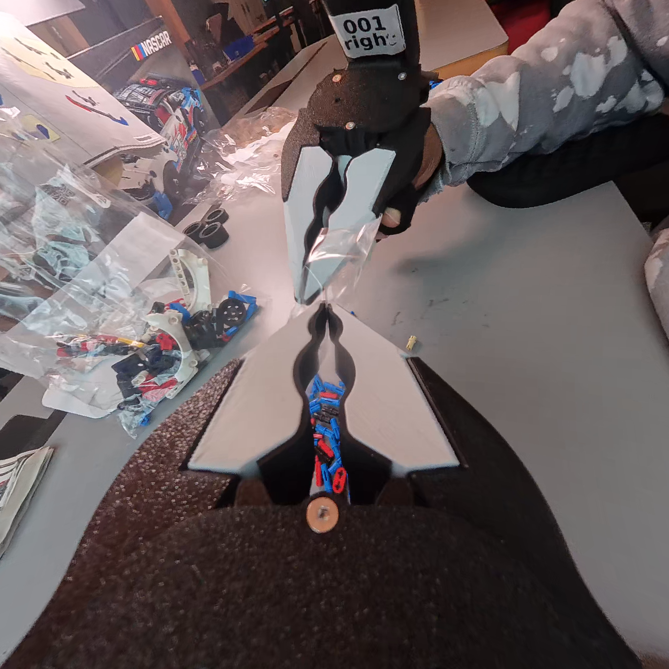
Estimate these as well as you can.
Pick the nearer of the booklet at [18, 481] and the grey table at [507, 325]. The grey table is the nearer one.
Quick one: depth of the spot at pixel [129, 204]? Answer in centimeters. It's about 25.9 centimeters away.
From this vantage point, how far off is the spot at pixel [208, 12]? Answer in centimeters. 261.0 centimeters from the camera.
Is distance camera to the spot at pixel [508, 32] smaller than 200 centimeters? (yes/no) yes
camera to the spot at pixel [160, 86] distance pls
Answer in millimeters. The spot at pixel [160, 86] sits about 531 millimeters away.
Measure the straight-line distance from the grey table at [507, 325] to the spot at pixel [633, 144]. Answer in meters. Best guess: 0.227 meters.
